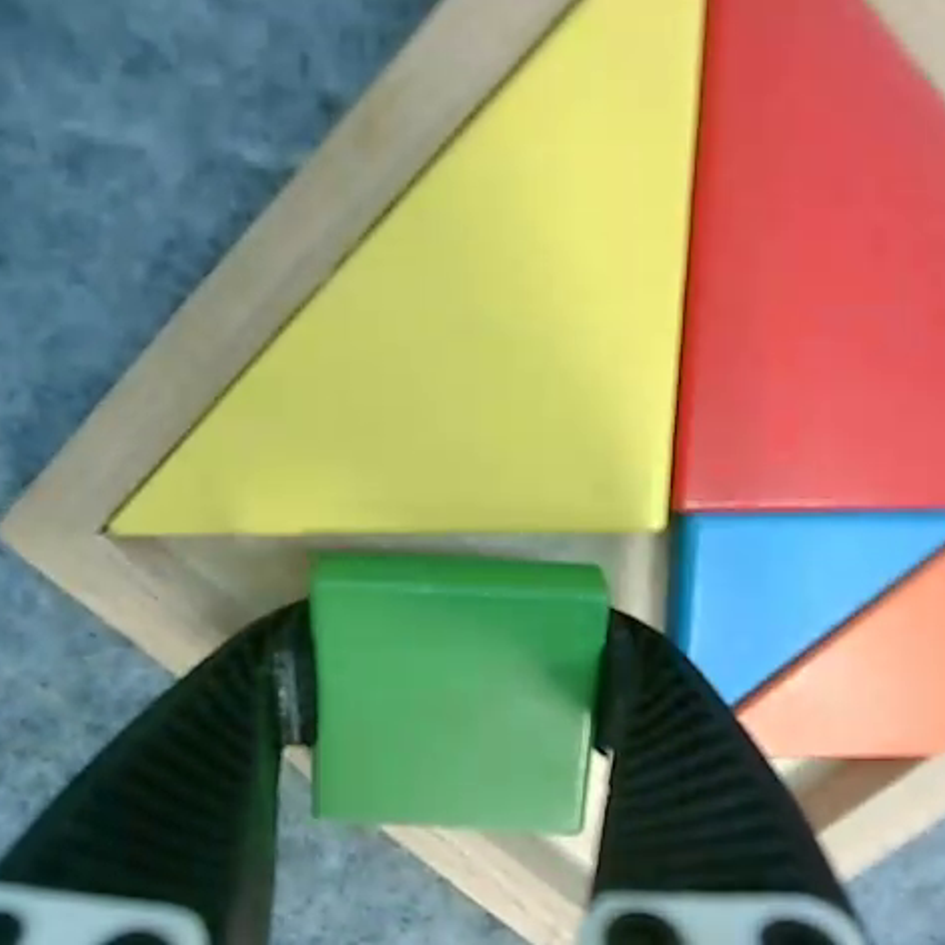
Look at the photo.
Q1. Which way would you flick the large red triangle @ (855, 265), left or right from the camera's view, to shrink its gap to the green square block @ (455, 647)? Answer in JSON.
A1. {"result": "left"}

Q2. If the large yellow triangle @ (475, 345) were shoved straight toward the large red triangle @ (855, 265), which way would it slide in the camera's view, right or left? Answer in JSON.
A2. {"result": "right"}

